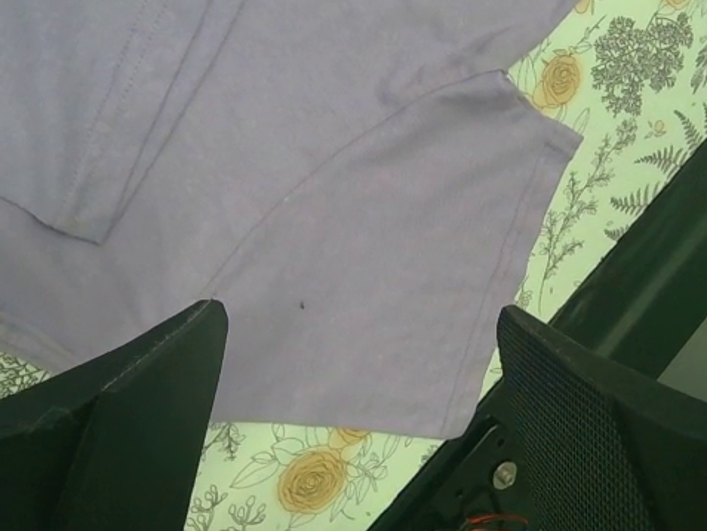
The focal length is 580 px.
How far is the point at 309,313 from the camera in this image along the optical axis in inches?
11.20

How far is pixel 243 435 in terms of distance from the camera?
28.8cm

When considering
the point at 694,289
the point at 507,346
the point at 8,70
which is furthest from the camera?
the point at 694,289

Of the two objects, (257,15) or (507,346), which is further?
(257,15)

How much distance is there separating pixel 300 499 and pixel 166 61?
0.227 metres

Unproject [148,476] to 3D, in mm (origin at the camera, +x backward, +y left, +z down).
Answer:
(-102, 35, 37)

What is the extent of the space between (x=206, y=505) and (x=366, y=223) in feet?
0.523

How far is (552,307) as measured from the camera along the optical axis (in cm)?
35.8

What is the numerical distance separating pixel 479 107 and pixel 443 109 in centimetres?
2.2

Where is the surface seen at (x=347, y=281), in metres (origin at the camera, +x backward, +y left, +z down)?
(-0.289, 0.003, 0.008)

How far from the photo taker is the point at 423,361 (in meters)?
0.324

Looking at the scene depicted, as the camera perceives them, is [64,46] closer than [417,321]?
Yes

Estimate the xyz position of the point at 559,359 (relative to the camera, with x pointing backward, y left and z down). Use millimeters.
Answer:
(-103, -37, 17)

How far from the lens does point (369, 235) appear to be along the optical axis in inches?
11.32

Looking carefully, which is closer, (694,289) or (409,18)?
(409,18)

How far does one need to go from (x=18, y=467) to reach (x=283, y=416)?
0.237m

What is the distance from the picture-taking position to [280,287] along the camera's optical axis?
0.899ft

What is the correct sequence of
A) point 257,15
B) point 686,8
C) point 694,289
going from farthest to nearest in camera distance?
1. point 694,289
2. point 686,8
3. point 257,15

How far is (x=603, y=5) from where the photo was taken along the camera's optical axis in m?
0.312

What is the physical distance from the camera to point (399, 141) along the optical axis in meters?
0.280

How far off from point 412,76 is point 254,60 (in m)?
0.077

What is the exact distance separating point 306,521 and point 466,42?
0.867 feet

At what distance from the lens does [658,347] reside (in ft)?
1.372
